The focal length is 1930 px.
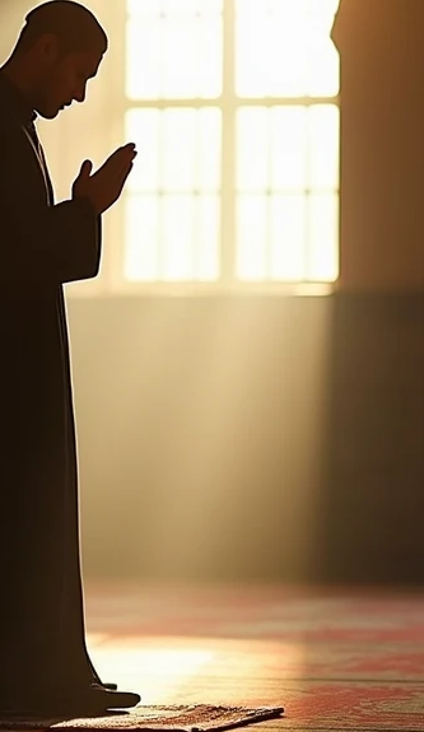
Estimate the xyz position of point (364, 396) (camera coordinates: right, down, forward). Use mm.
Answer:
(749, 150, 9498)

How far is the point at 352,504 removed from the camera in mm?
9485

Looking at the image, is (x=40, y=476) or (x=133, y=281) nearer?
(x=40, y=476)

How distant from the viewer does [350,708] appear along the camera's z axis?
460cm

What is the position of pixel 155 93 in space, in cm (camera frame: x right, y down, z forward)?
(-30, -146, 1037)

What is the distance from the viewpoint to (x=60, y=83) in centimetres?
459

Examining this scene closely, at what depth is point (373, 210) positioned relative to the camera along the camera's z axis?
9.50 meters

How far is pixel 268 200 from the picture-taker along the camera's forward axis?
10.2 m

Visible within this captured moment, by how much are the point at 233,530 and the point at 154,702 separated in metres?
4.98

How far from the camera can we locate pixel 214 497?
31.8 feet

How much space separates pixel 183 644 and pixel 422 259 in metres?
3.72

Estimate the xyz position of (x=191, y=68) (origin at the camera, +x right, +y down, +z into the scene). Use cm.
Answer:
(-11, -159, 1034)

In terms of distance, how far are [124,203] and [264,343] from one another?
1.29 metres

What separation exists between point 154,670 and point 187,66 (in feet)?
17.9

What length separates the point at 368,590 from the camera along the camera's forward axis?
8.81 metres

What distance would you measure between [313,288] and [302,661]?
4330mm

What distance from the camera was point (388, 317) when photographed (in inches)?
372

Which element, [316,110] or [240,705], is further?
[316,110]

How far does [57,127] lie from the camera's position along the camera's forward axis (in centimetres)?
1020

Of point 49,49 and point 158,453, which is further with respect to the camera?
point 158,453

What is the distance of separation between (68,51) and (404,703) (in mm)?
1763
